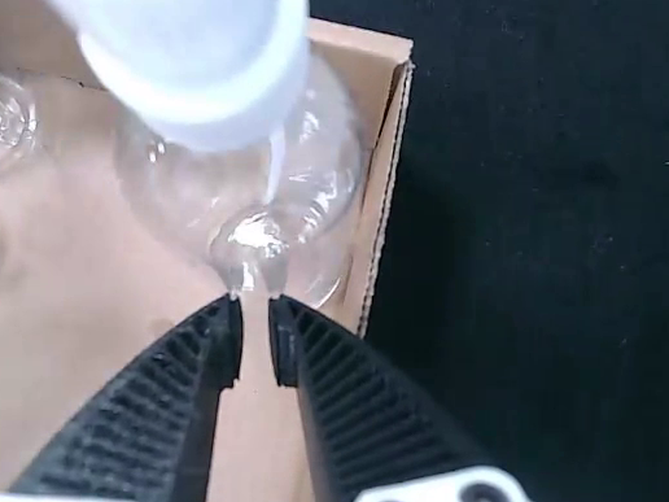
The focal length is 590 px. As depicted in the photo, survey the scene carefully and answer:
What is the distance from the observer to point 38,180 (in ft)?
0.607

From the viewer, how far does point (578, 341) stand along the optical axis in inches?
6.92

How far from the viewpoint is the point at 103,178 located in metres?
0.187

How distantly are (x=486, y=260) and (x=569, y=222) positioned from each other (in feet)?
0.090

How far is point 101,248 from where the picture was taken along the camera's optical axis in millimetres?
180

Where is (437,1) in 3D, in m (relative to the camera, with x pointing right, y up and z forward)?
(0.035, 0.084, 0.199)

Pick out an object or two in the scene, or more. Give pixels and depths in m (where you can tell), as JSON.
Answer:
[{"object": "capped bottle", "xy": [316, 180]}, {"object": "box", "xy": [65, 309], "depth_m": 0.177}]

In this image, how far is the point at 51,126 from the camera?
0.622ft

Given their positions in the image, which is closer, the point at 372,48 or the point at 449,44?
the point at 372,48

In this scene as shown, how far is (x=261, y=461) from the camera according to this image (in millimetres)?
168

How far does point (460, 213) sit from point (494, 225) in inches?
0.42

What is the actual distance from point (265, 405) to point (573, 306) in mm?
95

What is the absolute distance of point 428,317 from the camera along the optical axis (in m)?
0.178

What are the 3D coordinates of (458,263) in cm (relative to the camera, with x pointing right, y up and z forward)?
(3.7, -0.4, 18.1)

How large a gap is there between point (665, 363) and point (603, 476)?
36mm

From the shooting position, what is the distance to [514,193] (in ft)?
0.606
